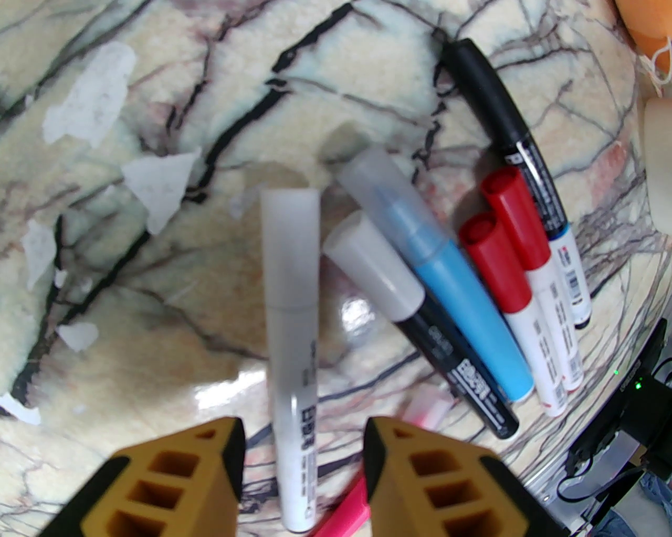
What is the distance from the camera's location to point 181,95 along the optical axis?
0.277ft

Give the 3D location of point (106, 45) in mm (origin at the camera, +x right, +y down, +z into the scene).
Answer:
(-59, -63, 75)

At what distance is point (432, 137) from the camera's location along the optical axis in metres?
0.103

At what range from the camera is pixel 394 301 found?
98 millimetres

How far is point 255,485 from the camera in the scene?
0.396 feet

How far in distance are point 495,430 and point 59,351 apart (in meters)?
0.180

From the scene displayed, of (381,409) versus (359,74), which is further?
(381,409)

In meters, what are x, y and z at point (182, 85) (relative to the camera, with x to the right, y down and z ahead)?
(-0.034, -0.048, 0.084)

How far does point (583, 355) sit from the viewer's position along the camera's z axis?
0.156 m

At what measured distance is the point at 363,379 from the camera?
11.8 cm

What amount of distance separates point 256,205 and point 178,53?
51 mm

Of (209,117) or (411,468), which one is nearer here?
(411,468)

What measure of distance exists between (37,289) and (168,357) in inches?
1.98

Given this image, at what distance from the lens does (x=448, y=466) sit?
0.064 m

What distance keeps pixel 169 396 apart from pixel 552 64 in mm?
208

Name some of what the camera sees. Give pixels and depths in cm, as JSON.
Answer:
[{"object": "white pen", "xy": [292, 314], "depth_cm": 9.1}]

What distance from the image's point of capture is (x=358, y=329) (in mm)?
112

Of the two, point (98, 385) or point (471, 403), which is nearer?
point (98, 385)
